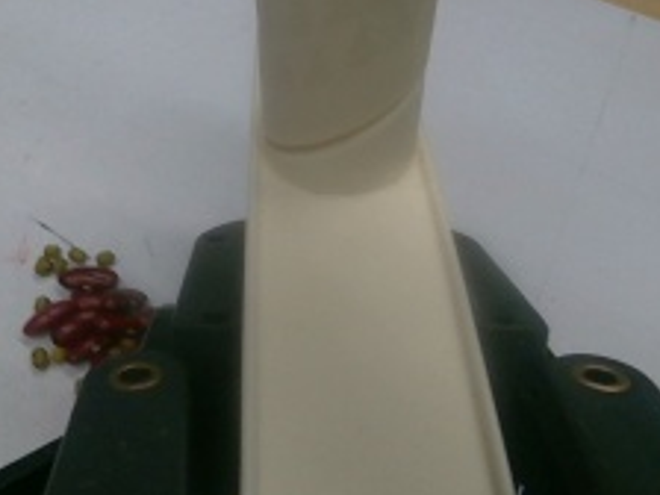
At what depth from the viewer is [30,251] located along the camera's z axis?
0.177m

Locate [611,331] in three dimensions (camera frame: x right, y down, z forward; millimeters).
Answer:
(84, 25, 200)

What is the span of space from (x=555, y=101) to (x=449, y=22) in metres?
0.066

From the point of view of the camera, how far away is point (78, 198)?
0.634 ft

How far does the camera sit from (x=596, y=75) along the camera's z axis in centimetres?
30.1

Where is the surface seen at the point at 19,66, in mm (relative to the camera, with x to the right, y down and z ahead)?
(-116, -68, 230)

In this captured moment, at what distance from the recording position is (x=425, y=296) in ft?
0.279

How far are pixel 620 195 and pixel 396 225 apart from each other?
18.1 centimetres

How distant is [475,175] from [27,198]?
6.00 inches

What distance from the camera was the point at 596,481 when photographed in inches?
2.34

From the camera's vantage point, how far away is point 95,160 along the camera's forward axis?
0.206 metres

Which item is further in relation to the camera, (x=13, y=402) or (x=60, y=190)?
(x=60, y=190)

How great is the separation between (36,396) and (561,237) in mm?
171

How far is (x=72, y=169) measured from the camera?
201mm

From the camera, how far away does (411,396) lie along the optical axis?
0.076 m

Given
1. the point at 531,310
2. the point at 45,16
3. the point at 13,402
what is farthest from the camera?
the point at 45,16

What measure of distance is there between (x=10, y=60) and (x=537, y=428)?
0.761ft

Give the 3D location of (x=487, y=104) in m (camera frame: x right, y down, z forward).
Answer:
(0.064, -0.058, 0.269)

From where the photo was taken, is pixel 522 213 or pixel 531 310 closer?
pixel 531 310

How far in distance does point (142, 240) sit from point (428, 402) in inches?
5.20

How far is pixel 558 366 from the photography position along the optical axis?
0.075 meters

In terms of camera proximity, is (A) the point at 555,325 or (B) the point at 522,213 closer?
(A) the point at 555,325

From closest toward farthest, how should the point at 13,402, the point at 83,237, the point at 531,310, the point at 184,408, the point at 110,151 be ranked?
the point at 184,408 < the point at 531,310 < the point at 13,402 < the point at 83,237 < the point at 110,151
